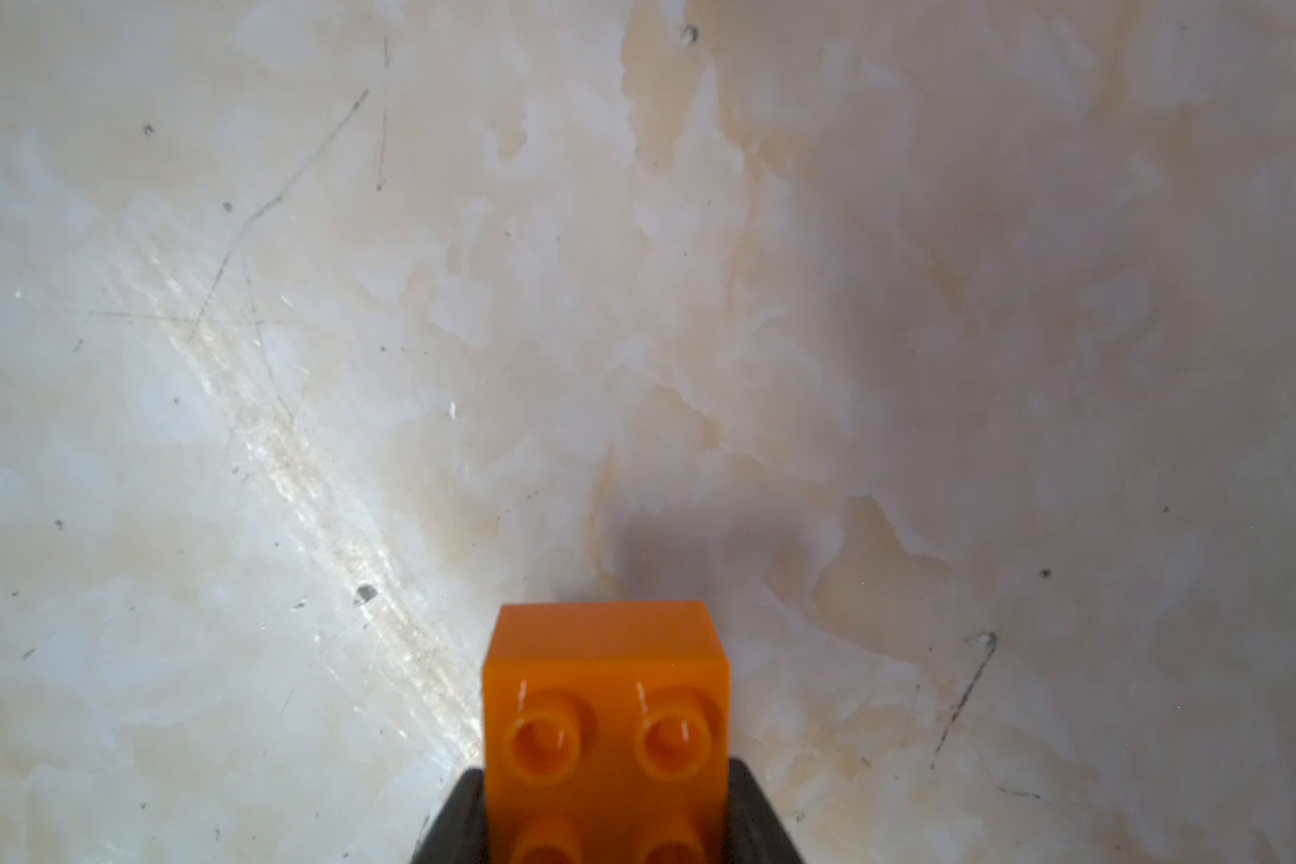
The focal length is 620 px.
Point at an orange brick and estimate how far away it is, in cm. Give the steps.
Position in the image: (601, 679)
Edges: (488, 815), (724, 811)
Size in pixels = sqrt((724 - 488)^2 + (815 - 811)^2) = 236 px
Physical size: about 3.1 cm
Distance from the camera = focal length * physical size / size in pixels = 620 * 3.1 / 236 = 8.1 cm
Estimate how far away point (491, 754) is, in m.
0.081
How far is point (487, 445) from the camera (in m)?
0.129
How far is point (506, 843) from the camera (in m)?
0.078
